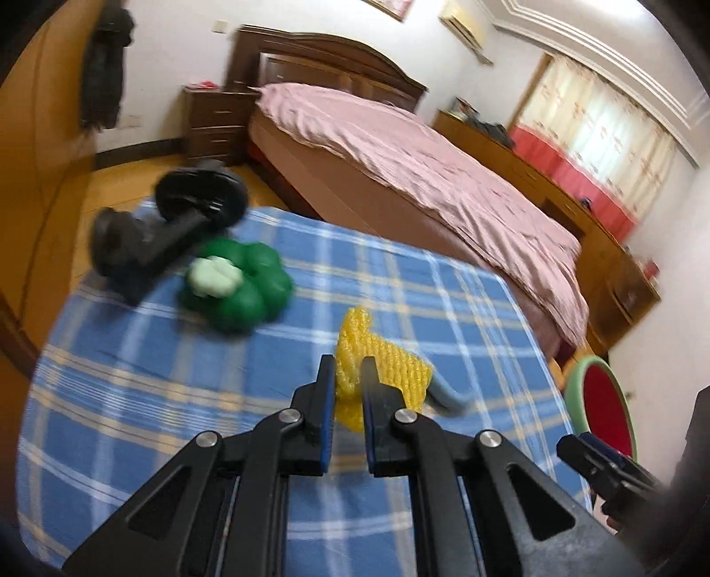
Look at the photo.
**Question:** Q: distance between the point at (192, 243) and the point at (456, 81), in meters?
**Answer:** Around 3.818 meters.

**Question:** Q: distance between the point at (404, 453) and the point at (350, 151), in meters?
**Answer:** Around 1.076 meters.

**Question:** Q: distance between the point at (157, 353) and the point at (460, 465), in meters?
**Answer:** Around 0.198 meters.

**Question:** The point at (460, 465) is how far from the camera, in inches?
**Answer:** Somewhere near 2.4 inches.

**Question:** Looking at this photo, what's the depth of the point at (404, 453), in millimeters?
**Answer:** That's 65 millimeters.

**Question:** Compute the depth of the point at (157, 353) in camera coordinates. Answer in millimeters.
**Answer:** That's 158 millimeters.

